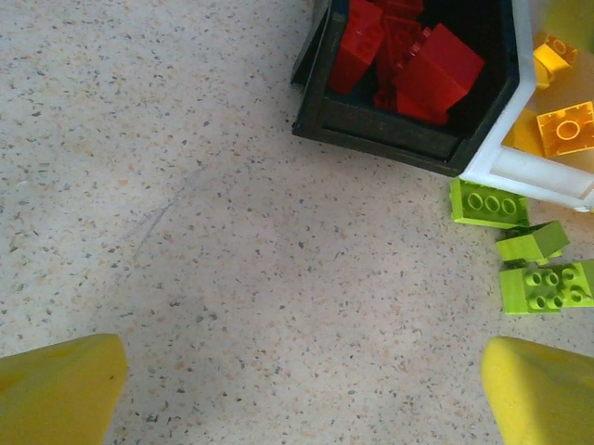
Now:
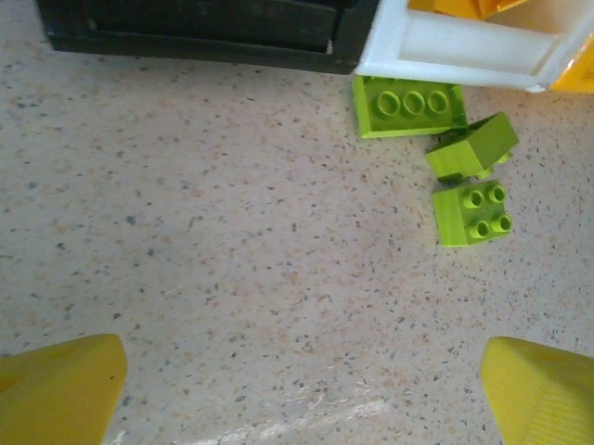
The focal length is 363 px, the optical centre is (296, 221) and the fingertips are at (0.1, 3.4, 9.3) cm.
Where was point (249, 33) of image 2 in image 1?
[402, 143]
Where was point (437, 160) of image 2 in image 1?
[505, 247]
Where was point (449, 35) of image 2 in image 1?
[525, 164]
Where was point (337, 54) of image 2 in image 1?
[450, 164]
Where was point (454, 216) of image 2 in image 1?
[517, 290]
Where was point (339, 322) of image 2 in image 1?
[425, 352]
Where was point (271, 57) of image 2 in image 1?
[411, 158]
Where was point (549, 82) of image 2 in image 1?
[592, 206]
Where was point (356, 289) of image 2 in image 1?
[440, 330]
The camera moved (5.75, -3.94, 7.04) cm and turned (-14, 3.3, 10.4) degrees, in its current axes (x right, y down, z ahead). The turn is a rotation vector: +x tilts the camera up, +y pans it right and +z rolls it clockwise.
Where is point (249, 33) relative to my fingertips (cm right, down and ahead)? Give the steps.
Match in image 1: (402, 143)
Lens distortion: small
Without the rotation = (402, 143) rotated by (14, -3.3, -10.4) degrees = (363, 27)
Disparity in x = 363 - 249 = 114 px
Pixels from centre = 363 - 296 = 67 px
Depth = (focal length * move right - pixels from centre * move ahead) / disparity = (363 * 5.75 - 67 * 7.04) / 114 = (2087.25 - 471.68) / 114 = 1615.57 / 114 = 14.2 cm
Right of the camera = (x - centre x) * depth / focal length = (249 - 296) * 14.2 / 363 = -1.8 cm
Down from the camera = (y - centre y) * depth / focal length = (33 - 221) * 14.2 / 363 = -7.4 cm
Offset = (right, down, depth) - fingertips = (-1.8, -7.4, 14.2) - (0.1, 3.4, 9.3) = (-1.9, -10.8, 4.9) cm
Between the fingers? no
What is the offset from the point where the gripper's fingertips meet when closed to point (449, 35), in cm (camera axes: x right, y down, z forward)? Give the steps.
Match in image 1: (525, 164)
Lens distortion: small
Without the rotation = (525, 164) rotated by (14, -3.3, -10.4) degrees = (492, 30)
Disparity in x = 492 - 449 = 43 px
Pixels from centre = 492 - 296 = 196 px
Depth = (focal length * move right - pixels from centre * move ahead) / disparity = (363 * 5.75 - 196 * 7.04) / 43 = (2087.25 - 1379.84) / 43 = 707.41 / 43 = 16.5 cm
Right of the camera ~ 7.0 cm
Down from the camera ~ -8.6 cm
Offset = (right, down, depth) - fingertips = (7.0, -8.6, 16.5) - (0.1, 3.4, 9.3) = (6.9, -12.0, 7.2) cm
Between the fingers? no
